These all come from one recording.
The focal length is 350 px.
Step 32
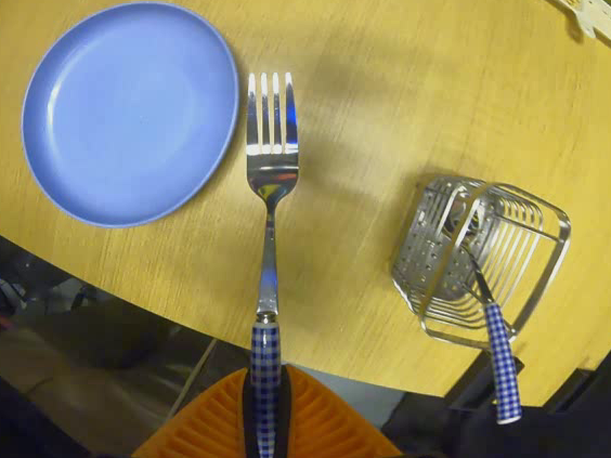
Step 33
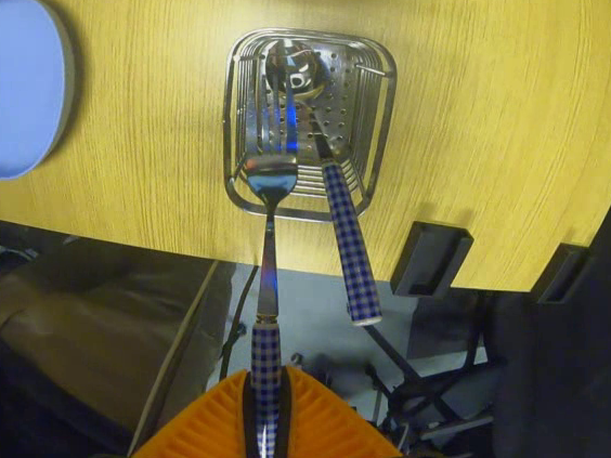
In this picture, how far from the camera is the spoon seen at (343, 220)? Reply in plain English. I'd estimate 17.7 cm.
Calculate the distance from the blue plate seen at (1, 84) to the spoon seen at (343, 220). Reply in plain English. It comes to 34.1 cm.
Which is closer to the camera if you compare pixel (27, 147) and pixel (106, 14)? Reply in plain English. Going with pixel (106, 14).
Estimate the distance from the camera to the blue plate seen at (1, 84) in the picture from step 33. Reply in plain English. 21.6 cm from the camera.
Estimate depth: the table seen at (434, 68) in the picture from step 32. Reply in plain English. About 24.8 cm.
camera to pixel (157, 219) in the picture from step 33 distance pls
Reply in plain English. I'd say 30.0 cm.
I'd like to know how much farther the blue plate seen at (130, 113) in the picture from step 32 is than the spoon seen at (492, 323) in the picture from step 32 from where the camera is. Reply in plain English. 6.1 cm.
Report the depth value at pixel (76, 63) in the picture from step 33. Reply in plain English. Around 22.1 cm.
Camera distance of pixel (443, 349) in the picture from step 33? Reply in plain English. About 113.4 cm.
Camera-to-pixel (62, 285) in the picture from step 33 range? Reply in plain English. Around 35.7 cm.
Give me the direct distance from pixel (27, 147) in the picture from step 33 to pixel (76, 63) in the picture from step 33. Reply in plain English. The distance is about 10.5 cm.
